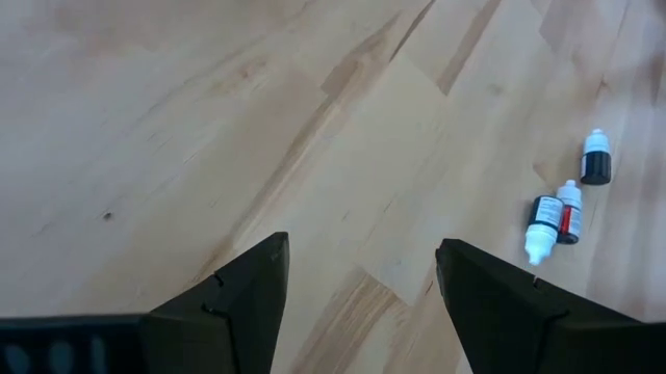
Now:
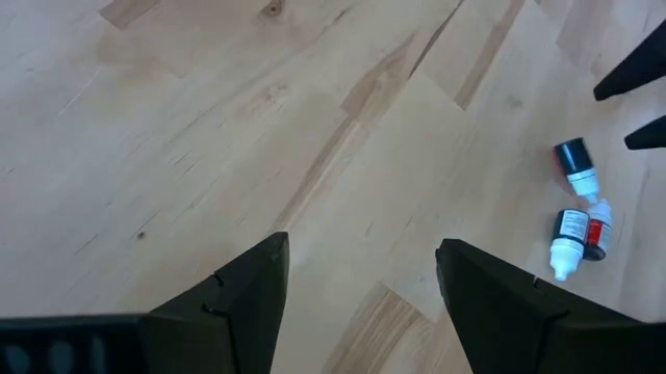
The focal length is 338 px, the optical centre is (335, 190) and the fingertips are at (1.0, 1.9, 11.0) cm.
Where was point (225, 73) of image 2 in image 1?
[201, 47]
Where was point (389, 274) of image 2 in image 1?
[367, 258]
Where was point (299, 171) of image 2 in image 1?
[277, 152]
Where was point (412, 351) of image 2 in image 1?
[388, 335]
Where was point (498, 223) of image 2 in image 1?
[476, 209]
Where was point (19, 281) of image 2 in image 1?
out of view
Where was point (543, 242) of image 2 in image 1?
[519, 227]
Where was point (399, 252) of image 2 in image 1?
[377, 237]
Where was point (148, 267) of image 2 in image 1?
[116, 250]
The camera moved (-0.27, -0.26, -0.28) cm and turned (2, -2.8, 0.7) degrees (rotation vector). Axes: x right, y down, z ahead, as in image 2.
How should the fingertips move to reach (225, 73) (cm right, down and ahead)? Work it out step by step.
Match in image 1: (201, 47)
Lens distortion: small
Without the rotation = (201, 47) rotated by (-2, 2.8, -0.7) degrees = (220, 65)
Disparity in y = 65 − 73 = -8 px, too small to triangulate
Depth ≈ 16.4 cm
Right of the camera = (x − centre x) × depth / focal length = (225 − 335) × 16.4 / 338 = -5.3 cm
Down from the camera = (y − centre y) × depth / focal length = (73 − 190) × 16.4 / 338 = -5.7 cm
Offset = (right, down, depth) − fingertips = (-5.3, -5.7, 16.4) − (1.0, 1.9, 11.0) = (-6.3, -7.6, 5.4) cm
If I closed now, would that point be between the fingertips? no
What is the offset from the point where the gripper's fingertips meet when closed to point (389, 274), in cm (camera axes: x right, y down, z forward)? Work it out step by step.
Match in image 1: (367, 258)
Lens distortion: small
Without the rotation = (367, 258) rotated by (-2, 2.8, -0.7) degrees = (385, 270)
Disparity in x = 385 − 389 = -4 px, too small to triangulate
Depth ≈ 17.4 cm
Right of the camera = (x − centre x) × depth / focal length = (389 − 335) × 17.4 / 338 = 2.8 cm
Down from the camera = (y − centre y) × depth / focal length = (274 − 190) × 17.4 / 338 = 4.3 cm
Offset = (right, down, depth) − fingertips = (2.8, 4.3, 17.4) − (1.0, 1.9, 11.0) = (1.8, 2.4, 6.4) cm
If I closed now, would that point be between the fingertips? no
